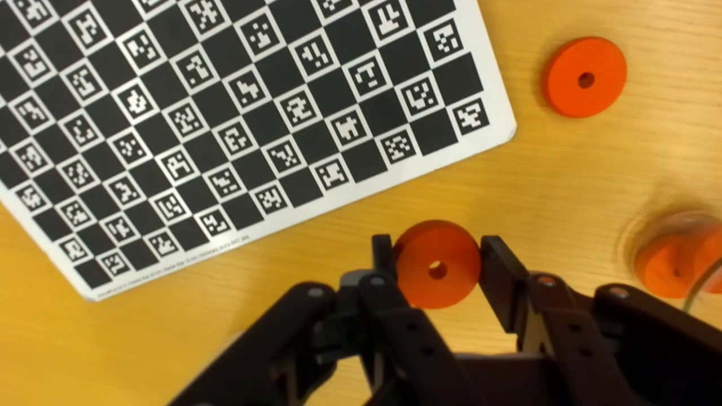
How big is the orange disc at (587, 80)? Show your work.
Real span: about 3.7 cm
Endpoints: (558, 51), (612, 104)
Apparent span = sqrt((612 - 558)^2 + (104 - 51)^2) = 76 px
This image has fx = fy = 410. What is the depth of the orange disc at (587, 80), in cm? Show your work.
Depth = focal length * real span / apparent span = 410 * 3.7 / 76 = 20.0 cm
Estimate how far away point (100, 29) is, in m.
0.211
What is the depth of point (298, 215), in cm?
24.5
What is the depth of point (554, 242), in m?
0.238
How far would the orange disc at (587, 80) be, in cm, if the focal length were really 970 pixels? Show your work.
Depth = focal length * real span / apparent span = 970 * 3.7 / 76 = 47.2 cm
